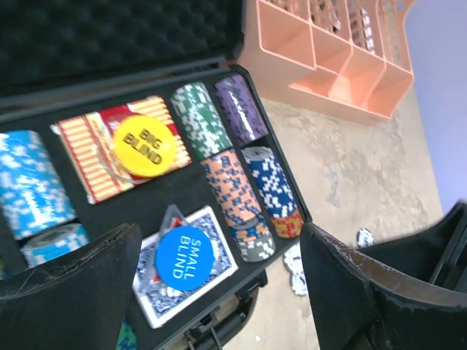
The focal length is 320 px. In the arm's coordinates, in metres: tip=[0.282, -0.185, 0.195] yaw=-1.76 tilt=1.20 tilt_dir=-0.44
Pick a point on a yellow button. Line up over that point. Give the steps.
Yellow button: at (145, 146)
Going straight down, the gripper lands at: (136, 247)
Error right in the image ≈ -0.008 m, ignoring height (the point only appears right of the landing spot because of the viewpoint)
Error up in the image ≈ 0.075 m
Image right, in the arm's axes = (cos(yaw), sin(yaw)) = (cos(-1.76), sin(-1.76)) = (-0.188, -0.982)
Image up, in the arm's axes = (-sin(yaw), cos(yaw)) = (0.982, -0.188)
Move = error right × image right + error up × image up = -0.008 × (-0.188, -0.982) + 0.075 × (0.982, -0.188) = (0.075, -0.006) m
New position = tip + move = (0.282, -0.185) + (0.075, -0.006) = (0.357, -0.191) m
Distance to move = √(0.075² + (-0.006)²) = 0.075 m
Lined up before the move (within 0.02 m)? 0.075 ≥ 0.02, so no
